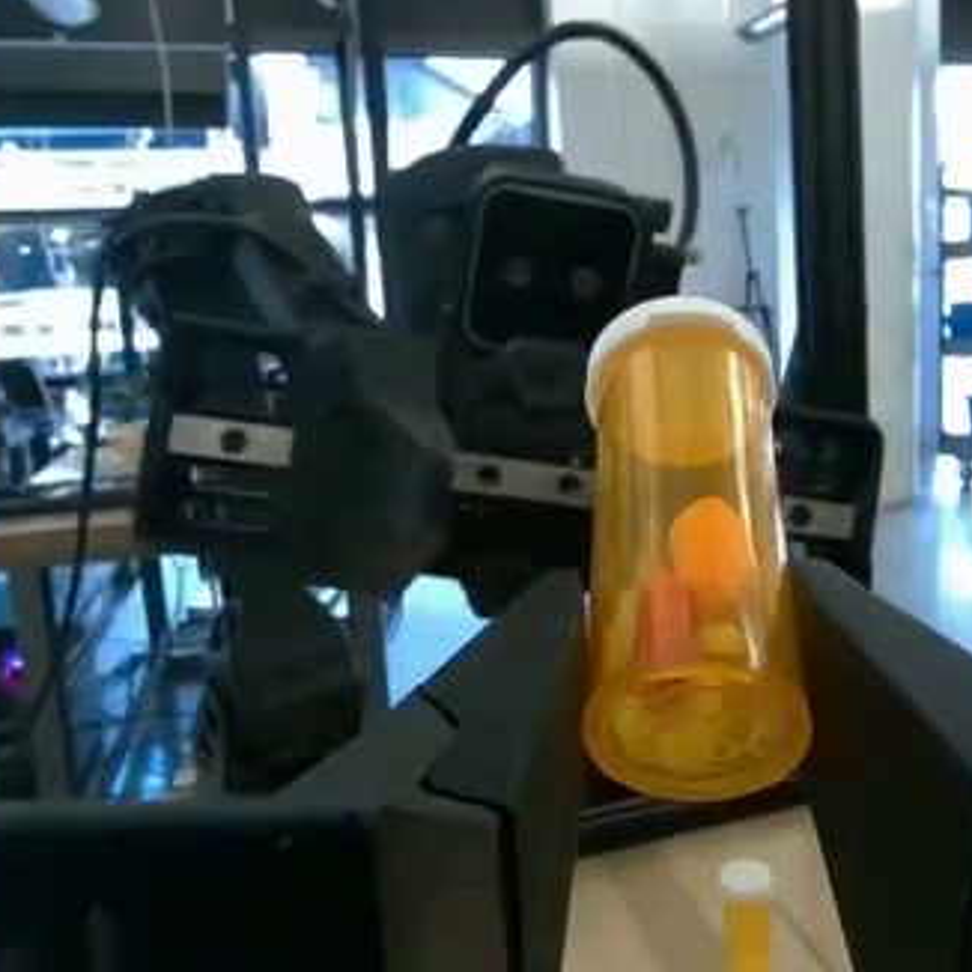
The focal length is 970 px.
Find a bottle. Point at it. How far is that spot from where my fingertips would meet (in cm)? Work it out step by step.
Where the fingertips would meet: at (678, 613), depth: about 11.0 cm
Bottle: at (693, 705), depth: about 9.4 cm
Forward = object depth - fingertip depth = 9.4 - 11.0 = -1.6 cm
Right of the fingertips: about 0.0 cm
Down from the fingertips: about 0.6 cm
Straight-line distance = sqrt(forward^2 + right^2 + down^2) = sqrt((-1.6)^2 + 0.0^2 + 0.6^2) = 1.7 cm
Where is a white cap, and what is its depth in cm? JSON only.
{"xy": [746, 884], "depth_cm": 47.2}
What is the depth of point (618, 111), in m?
4.331
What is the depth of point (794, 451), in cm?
25.2
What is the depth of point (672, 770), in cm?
9.7
